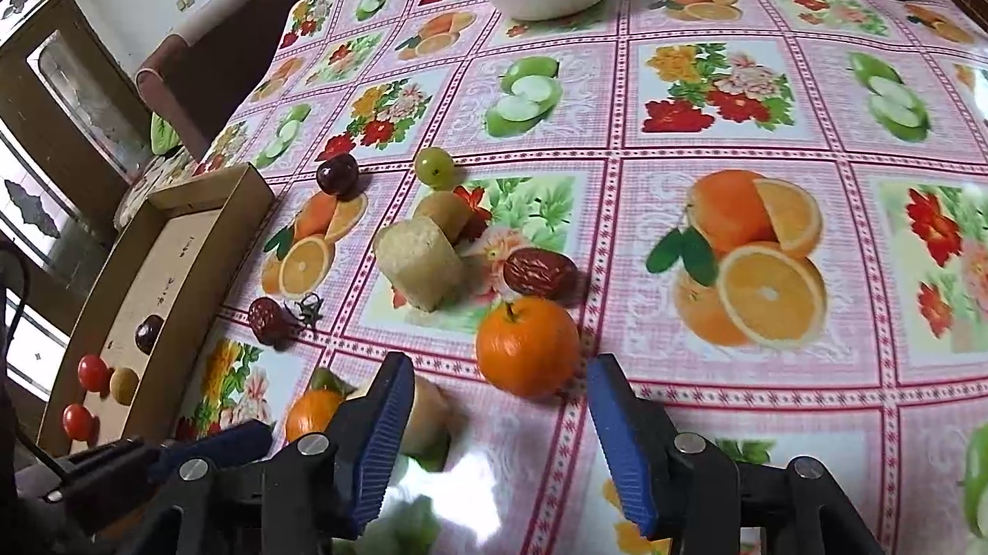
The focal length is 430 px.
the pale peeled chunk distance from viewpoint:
17.2 cm
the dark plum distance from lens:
25.5 cm
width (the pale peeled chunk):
4.2 cm
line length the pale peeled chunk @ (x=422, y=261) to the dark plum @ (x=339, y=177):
12.1 cm
